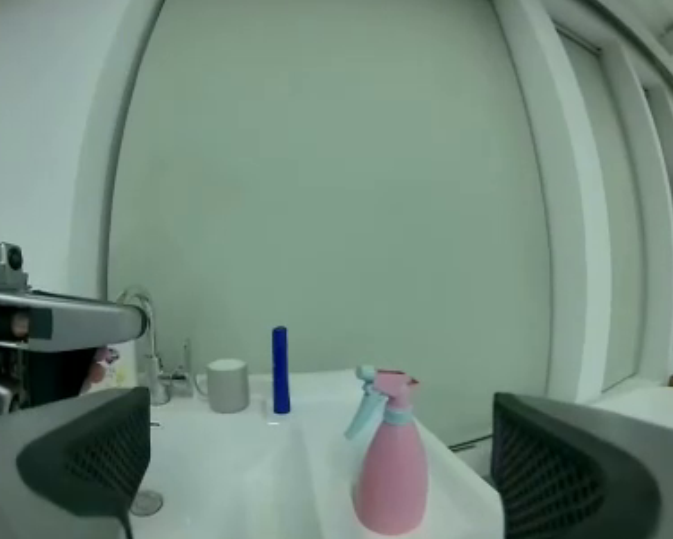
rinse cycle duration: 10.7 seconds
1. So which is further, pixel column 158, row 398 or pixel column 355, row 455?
pixel column 158, row 398
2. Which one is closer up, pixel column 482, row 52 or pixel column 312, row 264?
pixel column 312, row 264
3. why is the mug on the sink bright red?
it's not red, it's a pale grey
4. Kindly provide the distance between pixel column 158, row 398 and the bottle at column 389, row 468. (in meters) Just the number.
0.479
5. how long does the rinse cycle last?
10.7 seconds
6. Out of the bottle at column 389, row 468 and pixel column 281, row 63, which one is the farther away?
pixel column 281, row 63
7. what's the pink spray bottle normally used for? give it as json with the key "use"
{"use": "spraying water or cleaning liquid"}
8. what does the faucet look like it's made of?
shiny metal
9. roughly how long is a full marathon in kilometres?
about 42.2 km
